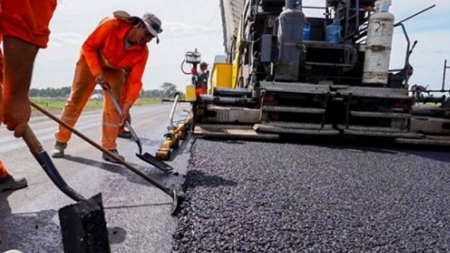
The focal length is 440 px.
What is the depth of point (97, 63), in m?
4.23
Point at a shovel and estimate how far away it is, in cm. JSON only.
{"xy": [78, 232], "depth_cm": 193.0}
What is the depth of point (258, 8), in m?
6.04
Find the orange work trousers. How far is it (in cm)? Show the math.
Location: (83, 97)
Opposite edges: (102, 68), (102, 147)
Apparent size = 147 − 68 = 79 px
Physical size ≈ 80.1 cm
Depth = focal length × physical size / apparent size = 440 × 80.1 / 79 = 446.1 cm
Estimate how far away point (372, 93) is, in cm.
524.1
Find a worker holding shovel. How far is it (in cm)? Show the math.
Location: (109, 73)
Opposite edges: (61, 156), (135, 17)
Apparent size = √((135 − 61)² + (156 − 17)²) = 157 px
Physical size ≈ 158.4 cm
Depth = focal length × physical size / apparent size = 440 × 158.4 / 157 = 443.9 cm
